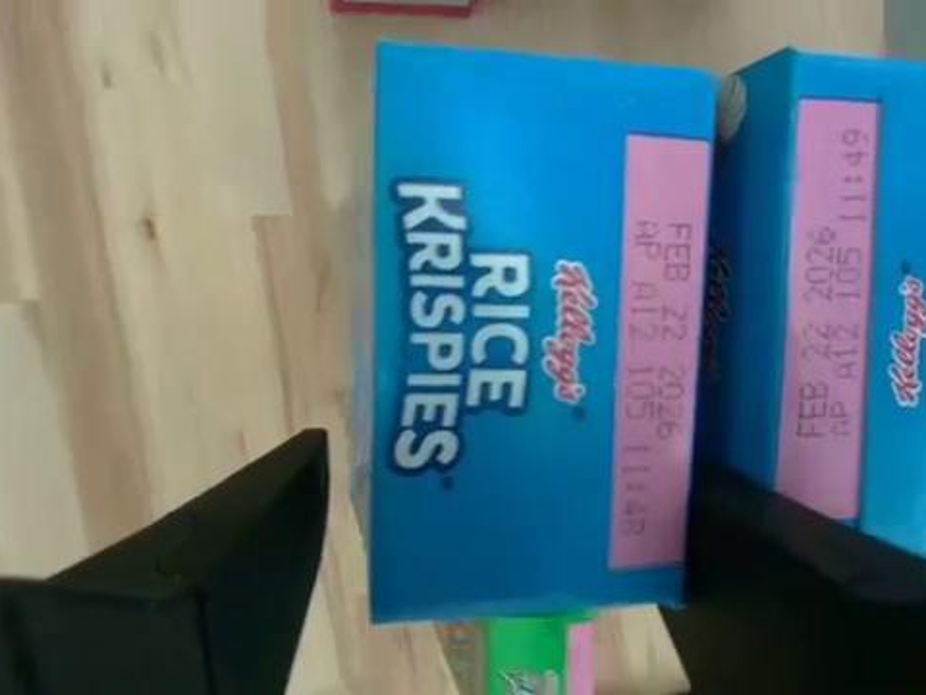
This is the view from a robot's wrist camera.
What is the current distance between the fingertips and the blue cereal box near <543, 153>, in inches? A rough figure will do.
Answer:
about 2 inches
